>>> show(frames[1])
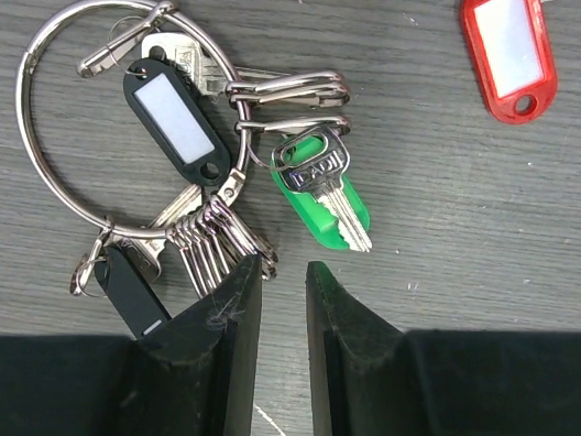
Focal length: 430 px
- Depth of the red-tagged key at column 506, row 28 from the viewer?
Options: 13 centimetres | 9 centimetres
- 13 centimetres
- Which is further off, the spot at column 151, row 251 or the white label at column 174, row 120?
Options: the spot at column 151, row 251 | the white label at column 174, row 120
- the spot at column 151, row 251
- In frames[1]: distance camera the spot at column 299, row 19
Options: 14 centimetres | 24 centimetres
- 14 centimetres
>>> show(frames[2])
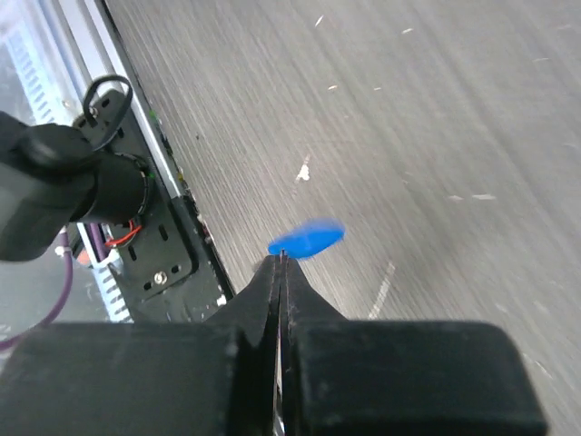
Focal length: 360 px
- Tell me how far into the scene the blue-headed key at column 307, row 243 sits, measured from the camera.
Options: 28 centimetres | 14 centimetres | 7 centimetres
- 28 centimetres
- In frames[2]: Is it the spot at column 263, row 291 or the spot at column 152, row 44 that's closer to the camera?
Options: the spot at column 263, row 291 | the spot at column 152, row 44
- the spot at column 263, row 291
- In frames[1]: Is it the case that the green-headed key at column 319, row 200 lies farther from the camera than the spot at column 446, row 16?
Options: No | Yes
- Yes
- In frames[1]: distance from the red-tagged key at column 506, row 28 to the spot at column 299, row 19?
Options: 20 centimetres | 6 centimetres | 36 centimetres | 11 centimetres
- 6 centimetres
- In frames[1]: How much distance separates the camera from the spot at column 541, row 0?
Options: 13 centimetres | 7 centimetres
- 13 centimetres
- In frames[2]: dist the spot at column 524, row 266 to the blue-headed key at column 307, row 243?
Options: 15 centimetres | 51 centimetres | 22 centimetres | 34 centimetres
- 15 centimetres
